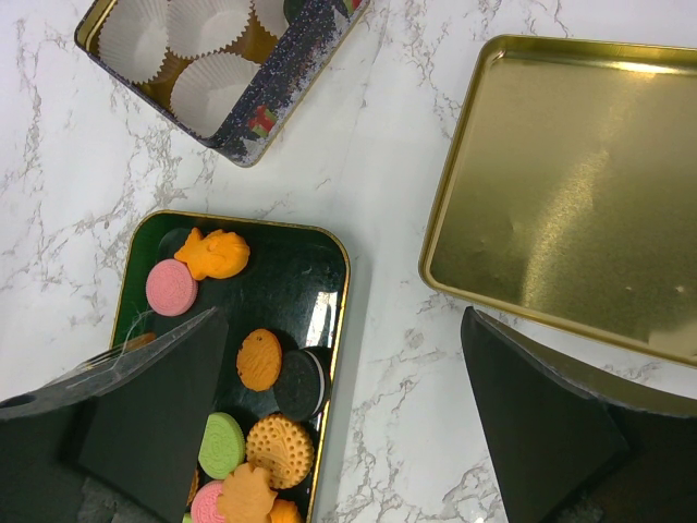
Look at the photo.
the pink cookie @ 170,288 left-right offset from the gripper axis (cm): left by 13.4
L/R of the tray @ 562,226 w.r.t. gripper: right
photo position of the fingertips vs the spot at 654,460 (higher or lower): higher
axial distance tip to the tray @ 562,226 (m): 0.104
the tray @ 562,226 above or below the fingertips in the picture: above
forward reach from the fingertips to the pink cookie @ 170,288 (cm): 11.8
